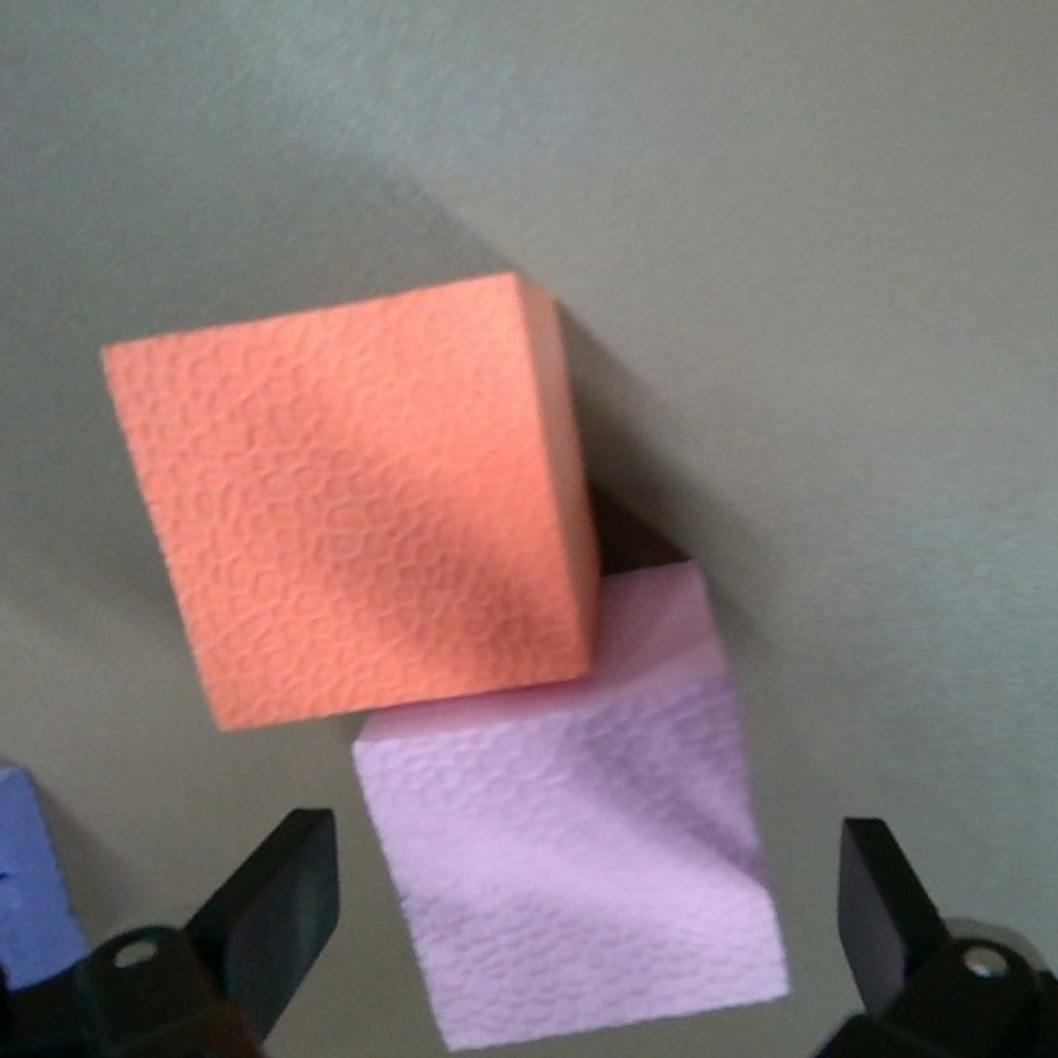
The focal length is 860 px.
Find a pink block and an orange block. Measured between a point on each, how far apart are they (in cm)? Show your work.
Pink block: pixel (571, 858), depth ≈ 13.5 cm
Orange block: pixel (353, 530), depth ≈ 12.3 cm
Offset in the image plane ≈ 6.0 cm
Depth offset = 13.5 − 12.3 = 1.2 cm
Total distance = √(offset in the image plane² + depth offset²) = √(6.0² + 1.2²) = 6.1 cm
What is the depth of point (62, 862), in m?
0.21
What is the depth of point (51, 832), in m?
0.21
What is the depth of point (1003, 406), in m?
0.18
